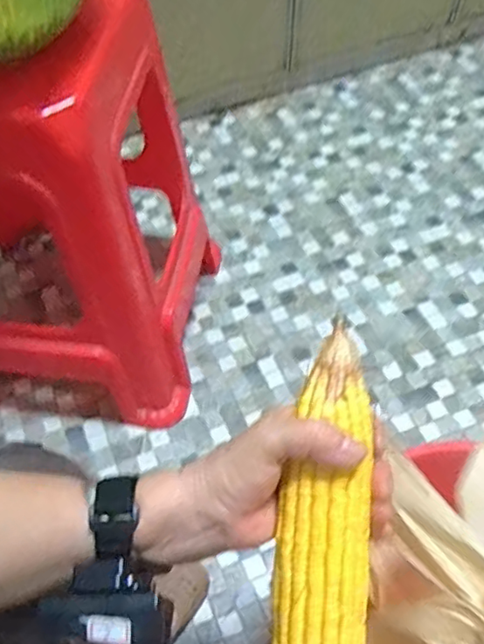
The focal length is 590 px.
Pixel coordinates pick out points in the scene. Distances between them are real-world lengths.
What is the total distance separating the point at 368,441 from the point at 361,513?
0.133 feet

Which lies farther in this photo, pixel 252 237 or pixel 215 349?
pixel 252 237

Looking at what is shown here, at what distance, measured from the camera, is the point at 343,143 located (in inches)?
48.08

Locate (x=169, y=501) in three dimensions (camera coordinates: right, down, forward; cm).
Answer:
(-4.0, 10.0, 31.2)

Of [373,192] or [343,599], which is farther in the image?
[373,192]

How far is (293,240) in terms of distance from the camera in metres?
1.08

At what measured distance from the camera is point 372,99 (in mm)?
1290

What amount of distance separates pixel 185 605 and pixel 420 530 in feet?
1.32

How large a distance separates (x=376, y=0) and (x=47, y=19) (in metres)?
0.91

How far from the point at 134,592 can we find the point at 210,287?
755mm

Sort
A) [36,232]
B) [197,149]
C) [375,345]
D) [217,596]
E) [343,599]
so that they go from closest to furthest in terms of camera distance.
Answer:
[343,599], [217,596], [375,345], [36,232], [197,149]

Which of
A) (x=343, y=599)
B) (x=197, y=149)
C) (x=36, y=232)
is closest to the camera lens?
(x=343, y=599)

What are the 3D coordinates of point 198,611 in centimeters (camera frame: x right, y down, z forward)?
(-5.6, 37.6, 70.9)

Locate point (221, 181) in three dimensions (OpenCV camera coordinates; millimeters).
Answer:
(-40, -256, 1168)

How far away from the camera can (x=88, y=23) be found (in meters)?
0.58

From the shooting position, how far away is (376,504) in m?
0.32

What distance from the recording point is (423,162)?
118.6 centimetres

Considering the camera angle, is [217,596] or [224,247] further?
[224,247]

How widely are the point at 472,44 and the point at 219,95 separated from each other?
559 millimetres

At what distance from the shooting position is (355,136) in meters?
1.23

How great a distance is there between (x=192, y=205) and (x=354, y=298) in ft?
1.04

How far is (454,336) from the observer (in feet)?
3.16

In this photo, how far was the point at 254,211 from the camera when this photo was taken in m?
1.12
